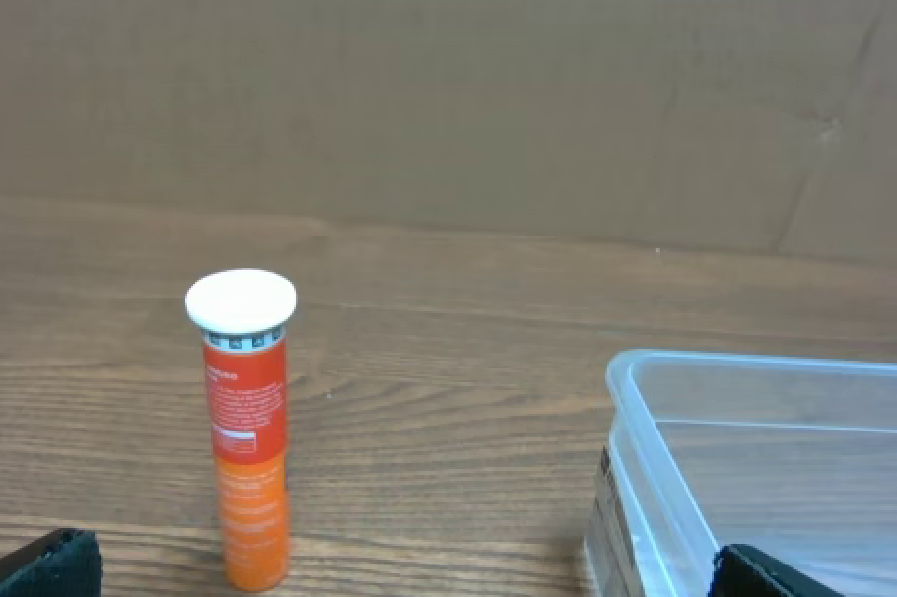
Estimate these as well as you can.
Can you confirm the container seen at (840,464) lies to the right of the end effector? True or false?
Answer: true
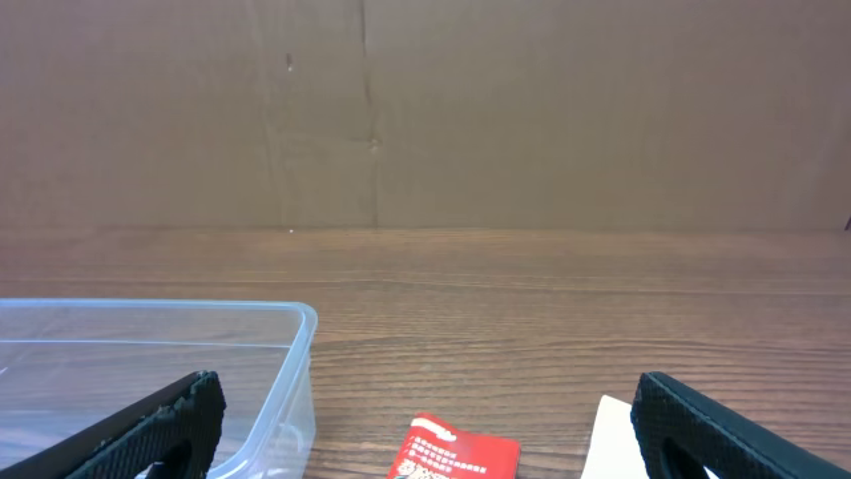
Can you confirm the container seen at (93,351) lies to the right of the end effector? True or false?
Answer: false
